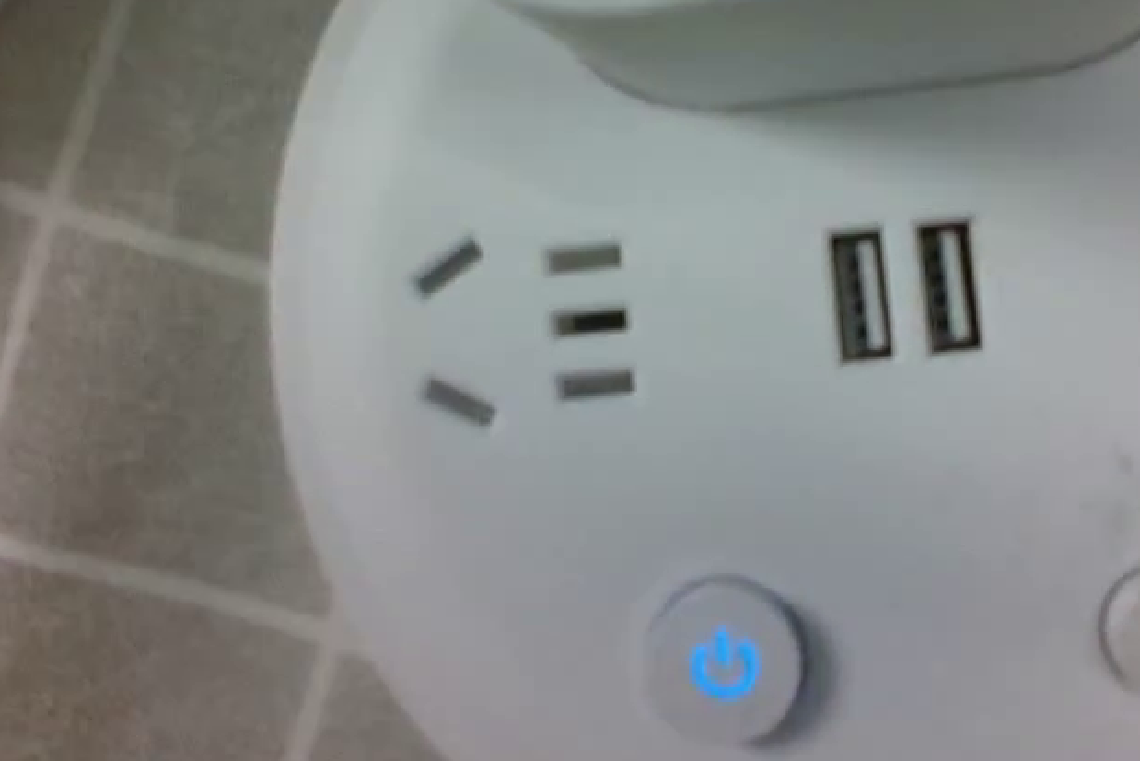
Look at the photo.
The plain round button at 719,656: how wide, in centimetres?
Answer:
Probably around 1.5 cm.
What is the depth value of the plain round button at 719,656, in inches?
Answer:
It's about 6.3 in away.
